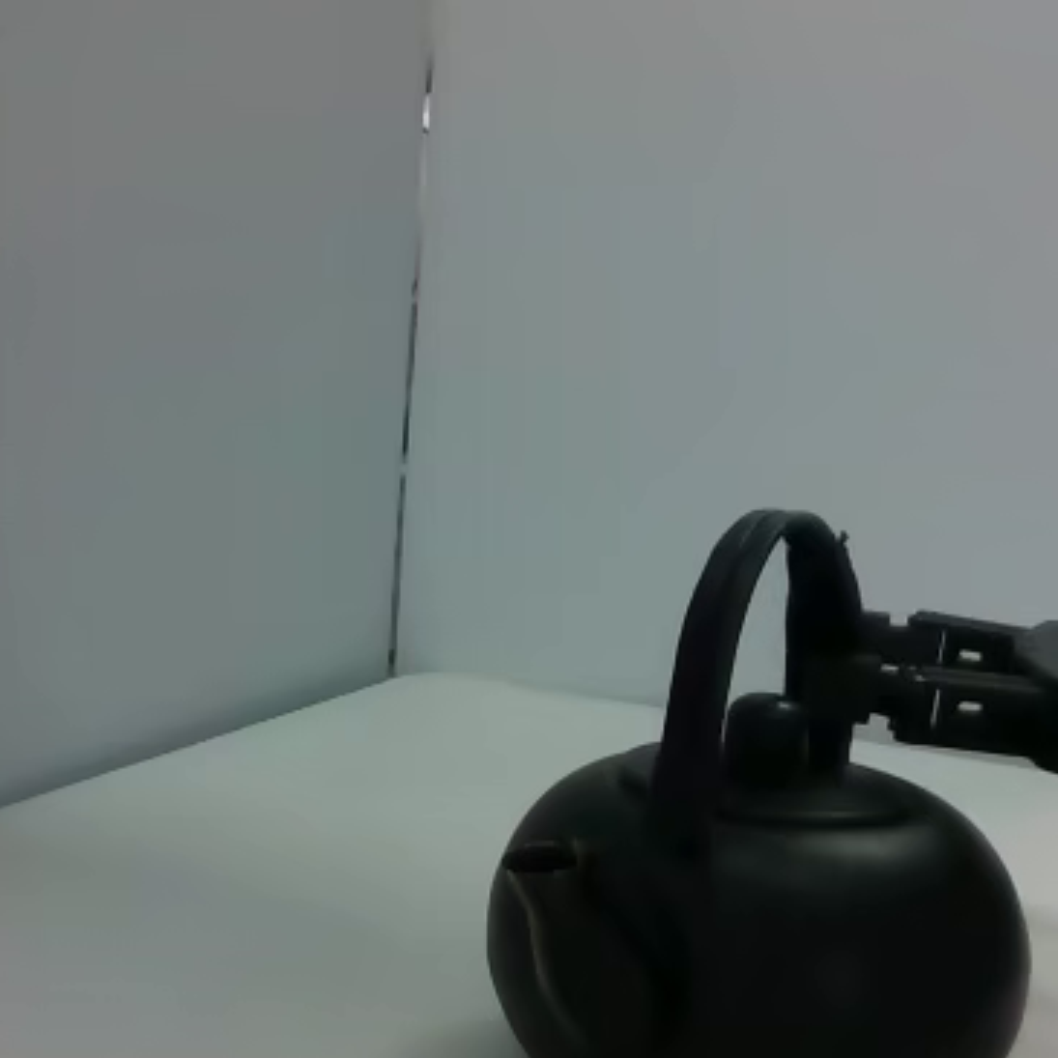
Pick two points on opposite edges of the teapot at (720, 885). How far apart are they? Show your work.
Real size ≈ 11.6 cm
Opposite edges: (498, 995), (917, 789)
Size in the image = √((917 − 498)² + (995 − 789)²) = 467 px
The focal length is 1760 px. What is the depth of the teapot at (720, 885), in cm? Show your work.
Depth = focal length × real size / size in the image = 1760 × 11.6 / 467 = 43.7 cm
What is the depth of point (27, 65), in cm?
65.1
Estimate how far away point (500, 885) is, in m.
0.464
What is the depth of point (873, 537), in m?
0.859
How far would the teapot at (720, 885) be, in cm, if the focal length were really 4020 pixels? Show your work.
Depth = focal length × real size / size in the image = 4020 × 11.6 / 467 = 99.9 cm
